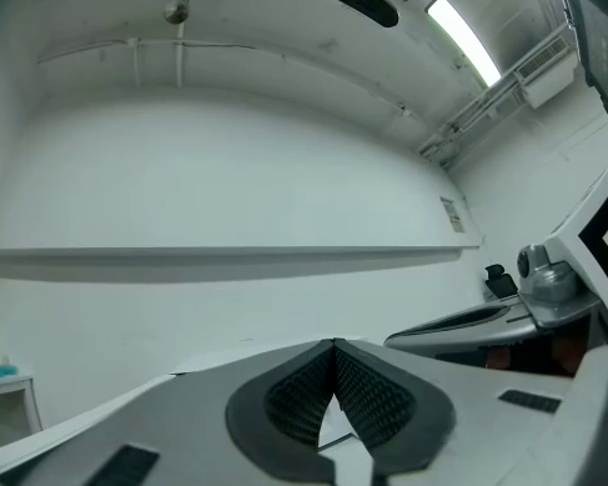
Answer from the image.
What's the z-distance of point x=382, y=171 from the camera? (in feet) 5.5
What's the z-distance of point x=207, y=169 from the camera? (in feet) 3.5
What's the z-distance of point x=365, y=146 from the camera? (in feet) 5.8
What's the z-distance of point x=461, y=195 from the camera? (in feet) 7.5
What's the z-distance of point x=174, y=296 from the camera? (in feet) 2.9
